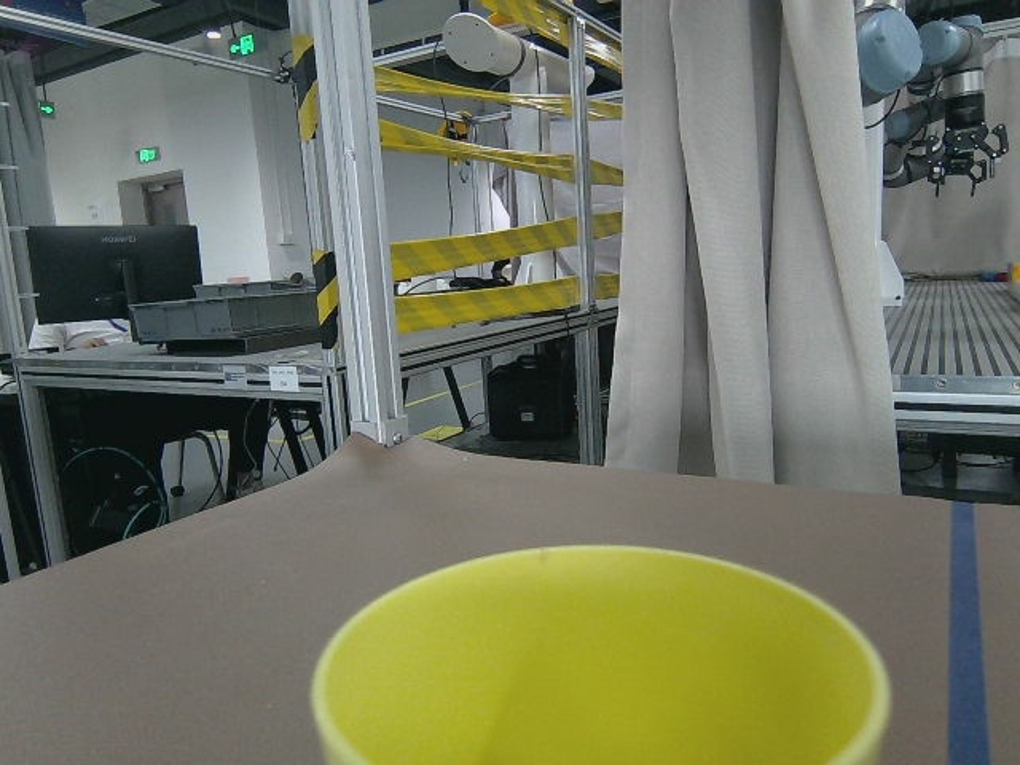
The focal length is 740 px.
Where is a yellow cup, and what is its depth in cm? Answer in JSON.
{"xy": [558, 654], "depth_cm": 15.6}
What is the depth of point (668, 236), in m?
0.98
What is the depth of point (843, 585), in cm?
31.0
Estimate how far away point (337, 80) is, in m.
0.53
